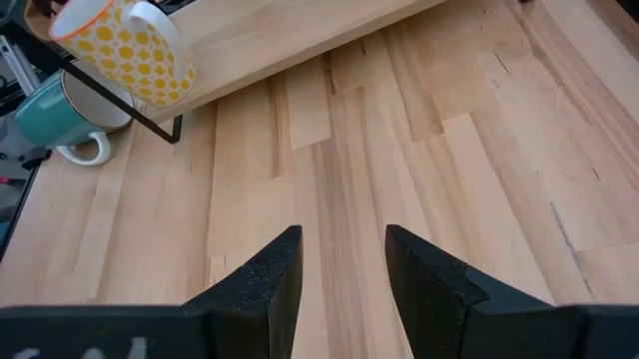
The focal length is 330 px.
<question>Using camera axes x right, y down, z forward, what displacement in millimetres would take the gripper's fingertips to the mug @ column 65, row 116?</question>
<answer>[-319, -98, 284]</answer>
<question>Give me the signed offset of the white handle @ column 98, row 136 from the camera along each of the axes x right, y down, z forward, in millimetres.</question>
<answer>[-284, -58, 418]</answer>
